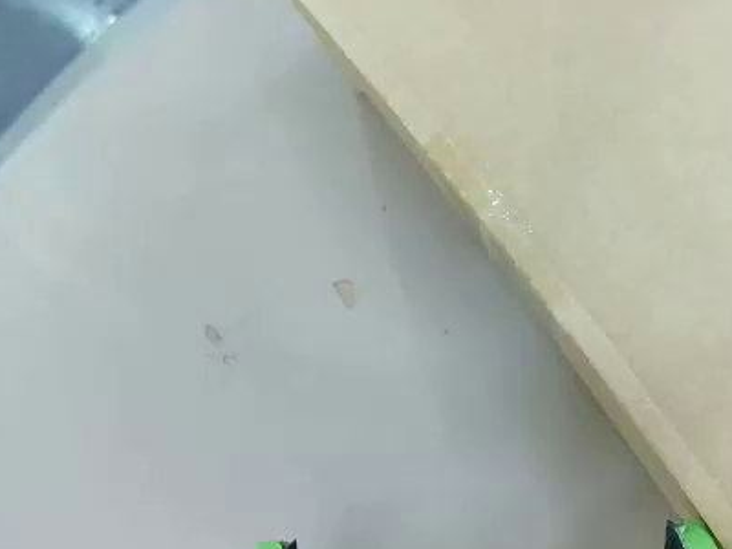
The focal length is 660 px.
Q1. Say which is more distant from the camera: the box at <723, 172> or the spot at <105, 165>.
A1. the spot at <105, 165>

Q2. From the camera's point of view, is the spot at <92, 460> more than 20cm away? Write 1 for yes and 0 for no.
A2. 1

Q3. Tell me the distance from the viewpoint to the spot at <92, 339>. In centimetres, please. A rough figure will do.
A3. 29cm

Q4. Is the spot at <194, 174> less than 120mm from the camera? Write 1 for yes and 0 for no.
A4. 0

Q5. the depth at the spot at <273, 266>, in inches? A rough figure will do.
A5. 11in

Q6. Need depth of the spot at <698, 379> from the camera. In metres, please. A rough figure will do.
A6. 0.13m

